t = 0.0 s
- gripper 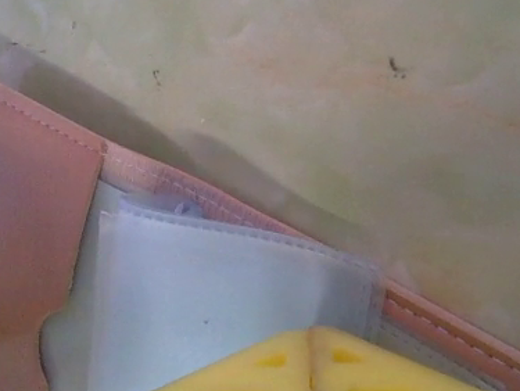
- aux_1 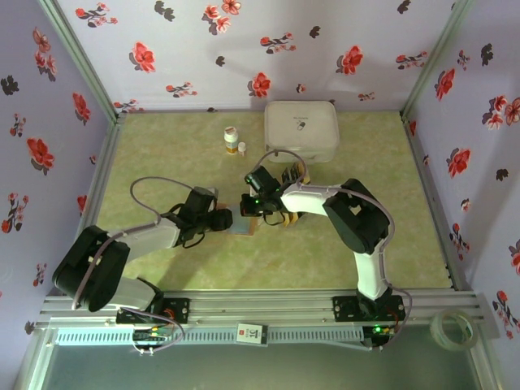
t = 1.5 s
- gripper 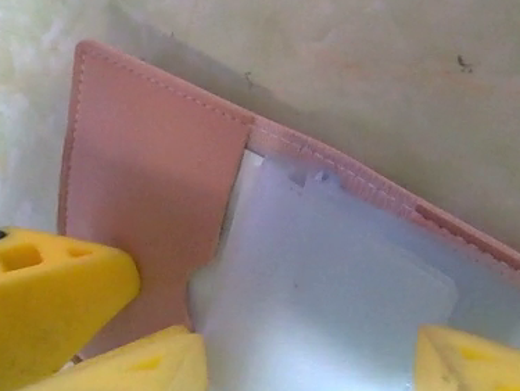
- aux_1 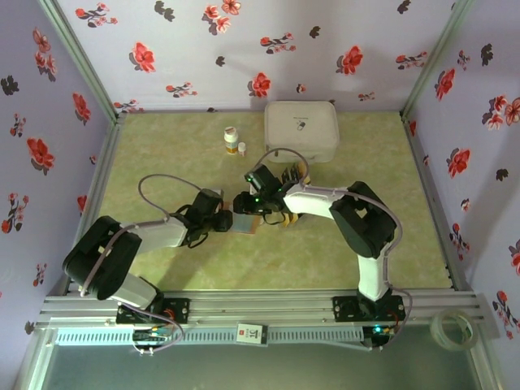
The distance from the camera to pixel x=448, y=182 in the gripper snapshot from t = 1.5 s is 107 mm.
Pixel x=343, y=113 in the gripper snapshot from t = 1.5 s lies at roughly 119 mm from the camera.
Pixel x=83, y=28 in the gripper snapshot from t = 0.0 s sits 126 mm from the camera.
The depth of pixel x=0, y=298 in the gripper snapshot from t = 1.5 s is 139 mm.
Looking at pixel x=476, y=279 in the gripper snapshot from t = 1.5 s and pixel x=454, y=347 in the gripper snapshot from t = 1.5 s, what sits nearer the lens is pixel x=454, y=347 in the gripper snapshot from t = 1.5 s.
